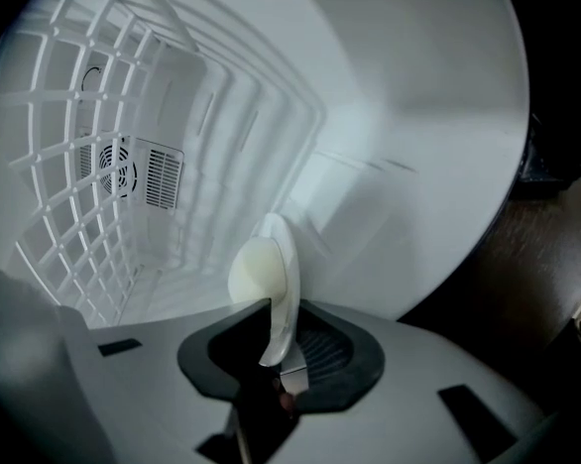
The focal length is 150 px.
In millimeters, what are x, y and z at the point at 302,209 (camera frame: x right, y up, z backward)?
(13, 23, -151)

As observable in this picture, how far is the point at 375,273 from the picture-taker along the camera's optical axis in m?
0.091

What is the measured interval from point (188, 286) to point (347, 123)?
0.357 meters

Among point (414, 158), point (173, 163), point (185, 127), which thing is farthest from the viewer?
point (173, 163)

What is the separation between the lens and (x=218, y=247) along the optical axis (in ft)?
0.860

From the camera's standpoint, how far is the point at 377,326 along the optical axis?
0.066 metres

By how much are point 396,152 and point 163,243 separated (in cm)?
34.7

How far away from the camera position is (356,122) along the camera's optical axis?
104 millimetres

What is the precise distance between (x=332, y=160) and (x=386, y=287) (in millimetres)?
112

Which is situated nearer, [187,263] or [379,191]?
[379,191]

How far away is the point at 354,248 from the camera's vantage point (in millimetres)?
90

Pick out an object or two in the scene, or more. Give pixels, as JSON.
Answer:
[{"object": "plate", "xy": [291, 277]}]

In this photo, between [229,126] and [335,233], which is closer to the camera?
[335,233]

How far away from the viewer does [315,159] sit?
0.504 ft

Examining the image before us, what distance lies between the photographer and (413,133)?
0.203ft

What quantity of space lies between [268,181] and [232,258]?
16.6 cm

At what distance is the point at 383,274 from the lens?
0.071 meters

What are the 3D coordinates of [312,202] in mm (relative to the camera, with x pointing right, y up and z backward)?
(22, 28, -143)
